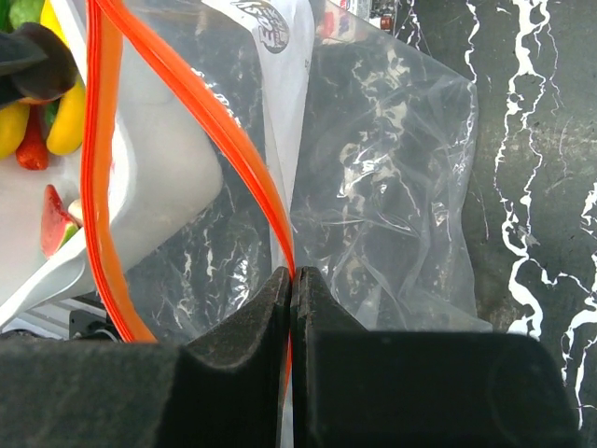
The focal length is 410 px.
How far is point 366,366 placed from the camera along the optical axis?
3.3cm

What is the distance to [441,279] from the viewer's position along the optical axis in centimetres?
32.1

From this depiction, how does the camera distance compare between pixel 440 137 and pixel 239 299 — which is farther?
pixel 239 299

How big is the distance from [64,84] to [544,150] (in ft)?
1.375

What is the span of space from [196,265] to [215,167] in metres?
0.118

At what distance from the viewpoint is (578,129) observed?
0.886 feet

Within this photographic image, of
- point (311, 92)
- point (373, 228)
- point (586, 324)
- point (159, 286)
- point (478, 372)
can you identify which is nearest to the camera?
point (478, 372)

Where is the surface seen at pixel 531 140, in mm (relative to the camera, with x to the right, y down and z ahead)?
(169, -61, 285)

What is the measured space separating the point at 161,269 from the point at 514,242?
37.9 centimetres

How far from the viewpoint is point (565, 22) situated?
0.272 metres

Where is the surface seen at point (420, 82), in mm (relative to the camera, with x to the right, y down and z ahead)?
(99, -115, 324)

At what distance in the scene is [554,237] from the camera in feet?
0.918

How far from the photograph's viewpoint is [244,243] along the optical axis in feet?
1.386

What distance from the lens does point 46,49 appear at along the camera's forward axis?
36.7 centimetres

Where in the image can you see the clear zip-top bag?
[387,168]

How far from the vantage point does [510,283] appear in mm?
295

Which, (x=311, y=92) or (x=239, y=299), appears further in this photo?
(x=239, y=299)

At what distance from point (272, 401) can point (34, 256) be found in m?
0.523
